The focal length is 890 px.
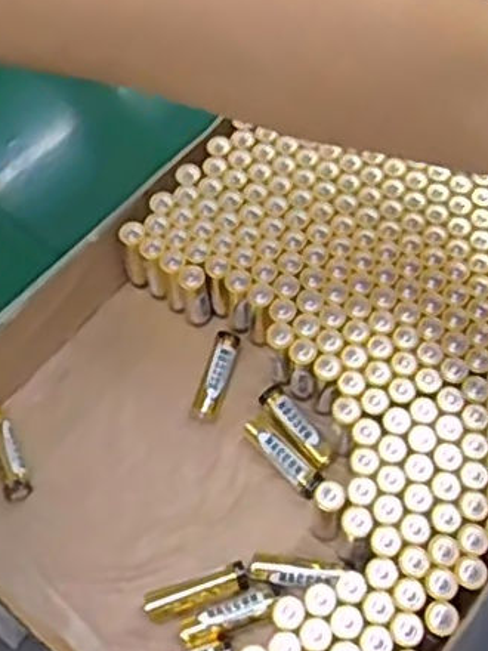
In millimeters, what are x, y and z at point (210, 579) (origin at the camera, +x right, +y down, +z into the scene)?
(-15, 118, 426)

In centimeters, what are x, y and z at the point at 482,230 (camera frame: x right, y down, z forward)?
(12.7, -5.1, 46.8)

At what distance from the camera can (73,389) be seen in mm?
486

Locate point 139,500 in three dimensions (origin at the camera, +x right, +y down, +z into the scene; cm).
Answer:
(-5.2, 8.8, 46.1)

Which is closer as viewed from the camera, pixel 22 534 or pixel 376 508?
pixel 376 508

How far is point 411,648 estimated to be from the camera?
0.374m

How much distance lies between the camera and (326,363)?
437 millimetres

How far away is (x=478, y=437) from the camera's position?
0.414 metres

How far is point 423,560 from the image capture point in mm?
391

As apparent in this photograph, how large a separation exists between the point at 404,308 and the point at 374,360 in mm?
34

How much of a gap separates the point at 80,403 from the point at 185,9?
0.219 metres

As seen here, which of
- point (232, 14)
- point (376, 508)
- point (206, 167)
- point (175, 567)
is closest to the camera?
point (232, 14)

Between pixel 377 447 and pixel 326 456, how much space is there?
44mm

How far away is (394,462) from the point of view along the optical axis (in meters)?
0.412

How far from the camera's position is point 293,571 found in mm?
426

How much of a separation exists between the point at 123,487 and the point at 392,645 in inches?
6.31

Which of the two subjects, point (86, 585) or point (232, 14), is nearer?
point (232, 14)

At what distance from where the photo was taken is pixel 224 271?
1.518 ft

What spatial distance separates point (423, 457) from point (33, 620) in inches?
7.76

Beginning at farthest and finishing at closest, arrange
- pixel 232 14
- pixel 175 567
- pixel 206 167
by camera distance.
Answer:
pixel 206 167, pixel 175 567, pixel 232 14

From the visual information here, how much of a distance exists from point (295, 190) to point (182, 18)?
0.144 metres

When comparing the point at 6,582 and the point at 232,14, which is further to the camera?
the point at 6,582

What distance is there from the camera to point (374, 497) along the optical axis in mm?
404
